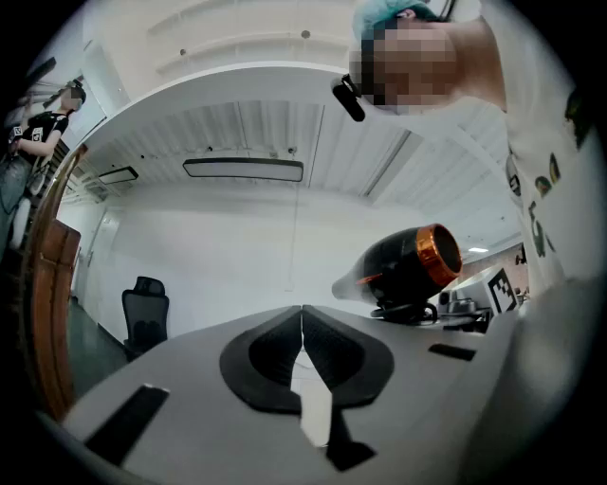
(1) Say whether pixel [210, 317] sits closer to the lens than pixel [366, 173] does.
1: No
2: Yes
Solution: 2
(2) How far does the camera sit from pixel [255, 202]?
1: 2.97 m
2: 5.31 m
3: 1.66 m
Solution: 3
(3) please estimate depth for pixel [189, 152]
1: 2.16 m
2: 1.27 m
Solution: 2
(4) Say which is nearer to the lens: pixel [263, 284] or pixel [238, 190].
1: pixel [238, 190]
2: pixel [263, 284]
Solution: 2
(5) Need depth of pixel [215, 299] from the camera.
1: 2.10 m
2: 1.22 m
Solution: 2
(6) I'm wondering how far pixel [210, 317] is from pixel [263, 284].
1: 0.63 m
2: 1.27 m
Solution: 1
